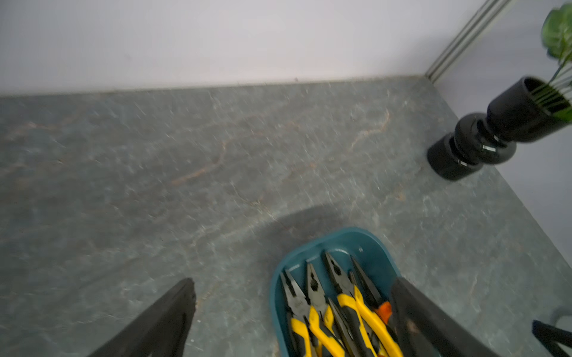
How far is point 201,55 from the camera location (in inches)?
14.83

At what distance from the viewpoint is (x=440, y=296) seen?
1.044 ft

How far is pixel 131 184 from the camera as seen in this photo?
0.30m

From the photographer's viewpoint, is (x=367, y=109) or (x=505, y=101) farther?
(x=367, y=109)

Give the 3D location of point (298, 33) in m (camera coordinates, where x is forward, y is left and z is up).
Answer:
(0.401, -0.021, 0.267)

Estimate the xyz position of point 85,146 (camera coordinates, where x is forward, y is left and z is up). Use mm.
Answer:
(312, 316, 43)

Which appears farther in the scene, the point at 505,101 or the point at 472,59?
the point at 472,59

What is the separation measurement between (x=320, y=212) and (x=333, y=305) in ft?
0.42

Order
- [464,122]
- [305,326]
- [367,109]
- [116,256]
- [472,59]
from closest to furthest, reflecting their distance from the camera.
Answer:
[305,326]
[116,256]
[464,122]
[367,109]
[472,59]

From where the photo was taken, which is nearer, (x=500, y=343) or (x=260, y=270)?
(x=260, y=270)

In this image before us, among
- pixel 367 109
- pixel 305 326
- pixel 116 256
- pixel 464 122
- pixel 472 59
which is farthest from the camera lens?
pixel 472 59

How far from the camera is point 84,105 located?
0.34m

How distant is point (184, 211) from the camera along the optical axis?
298mm

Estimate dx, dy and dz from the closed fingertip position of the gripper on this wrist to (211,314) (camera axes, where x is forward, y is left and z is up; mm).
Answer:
(153, 95, -110)

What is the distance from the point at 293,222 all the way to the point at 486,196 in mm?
440

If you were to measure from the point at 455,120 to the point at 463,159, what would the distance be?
20.7cm

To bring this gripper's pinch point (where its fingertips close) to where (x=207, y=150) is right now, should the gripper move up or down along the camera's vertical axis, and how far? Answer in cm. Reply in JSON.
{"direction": "up", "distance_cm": 9.2}

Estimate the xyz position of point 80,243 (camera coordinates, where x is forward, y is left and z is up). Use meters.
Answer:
(0.257, 0.267, -0.081)

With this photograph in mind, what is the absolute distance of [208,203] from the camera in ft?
1.01

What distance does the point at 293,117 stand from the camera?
424 mm

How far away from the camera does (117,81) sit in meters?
0.36

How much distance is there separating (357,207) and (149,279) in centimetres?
32.3

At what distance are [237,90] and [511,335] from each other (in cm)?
62.4

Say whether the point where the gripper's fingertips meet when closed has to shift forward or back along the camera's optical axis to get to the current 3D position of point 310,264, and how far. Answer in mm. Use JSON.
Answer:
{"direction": "forward", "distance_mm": 193}

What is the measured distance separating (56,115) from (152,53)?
0.18 metres

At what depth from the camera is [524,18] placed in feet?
1.42

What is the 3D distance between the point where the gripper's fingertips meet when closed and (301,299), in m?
0.19
